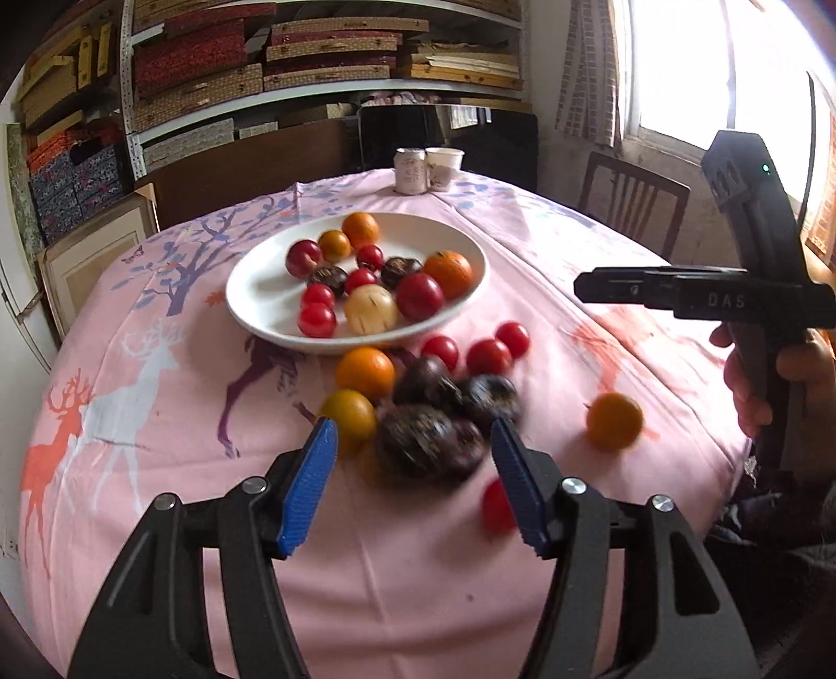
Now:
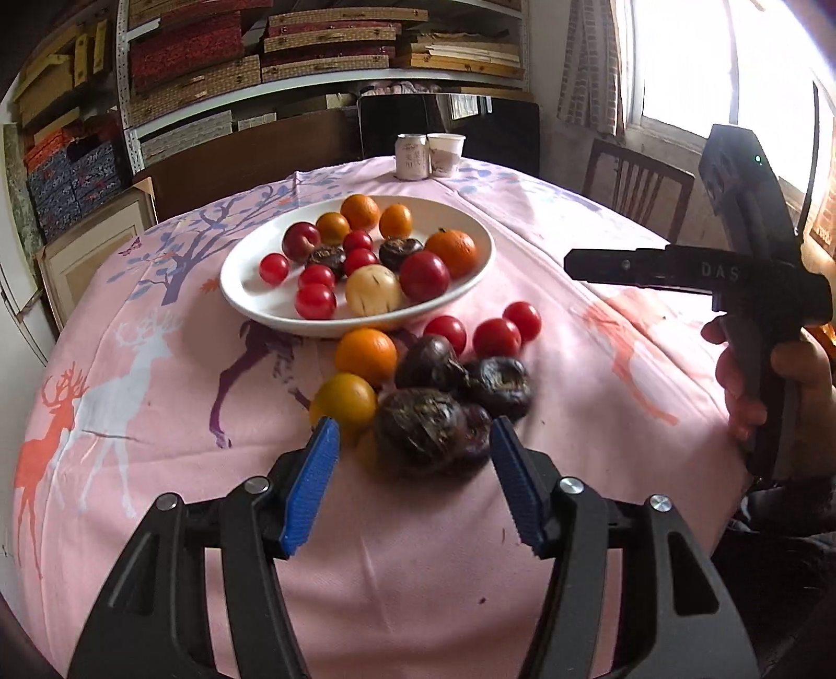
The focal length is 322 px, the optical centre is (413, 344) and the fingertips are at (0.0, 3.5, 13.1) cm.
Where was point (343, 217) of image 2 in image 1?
[344, 234]
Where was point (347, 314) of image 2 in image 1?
[347, 333]
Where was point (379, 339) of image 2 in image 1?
[377, 357]
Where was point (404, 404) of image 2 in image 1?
[400, 419]
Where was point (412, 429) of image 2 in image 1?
[407, 443]
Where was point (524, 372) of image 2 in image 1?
[513, 390]
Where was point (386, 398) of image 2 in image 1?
[384, 414]
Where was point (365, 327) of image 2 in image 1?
[364, 346]
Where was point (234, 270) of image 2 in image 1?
[239, 285]
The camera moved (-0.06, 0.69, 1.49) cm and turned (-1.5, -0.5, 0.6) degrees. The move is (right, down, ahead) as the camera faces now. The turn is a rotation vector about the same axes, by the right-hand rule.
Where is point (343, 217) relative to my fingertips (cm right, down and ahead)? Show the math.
In image 1: (344, 234)
Lens distortion: small
With the camera's turn undone = (344, 234) rotated by (1.5, 0.5, -0.6) degrees = (345, 225)
Parallax in y = 225 − 217 = 8 px, too small to triangulate
Depth ≈ 32.0 cm
Right of the camera ≈ -7.6 cm
Down from the camera ≈ -13.6 cm
From the fingertips = (right, down, depth) − fingertips = (-7.6, -13.6, 32.0) − (0.0, 3.5, 13.1) = (-7.6, -17.1, 18.9) cm
If I closed now, would that point be between the fingertips? no
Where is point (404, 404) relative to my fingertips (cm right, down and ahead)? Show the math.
In image 1: (400, 419)
Lens distortion: small
With the camera's turn undone = (400, 419) rotated by (1.5, 0.5, -0.6) degrees = (404, 410)
Parallax in y = 410 − 404 = 6 px, too small to triangulate
Depth ≈ 13.6 cm
Right of the camera = (x − centre x) × depth ÷ focal length = (404 − 413) × 13.6 ÷ 322 = -0.4 cm
Down from the camera = (y − centre y) × depth ÷ focal length = (404 − 344) × 13.6 ÷ 322 = 2.5 cm
From the fingertips = (right, down, depth) − fingertips = (-0.4, 2.5, 13.6) − (0.0, 3.5, 13.1) = (-0.4, -1.0, 0.5) cm
If I closed now, would that point be between the fingertips? maybe
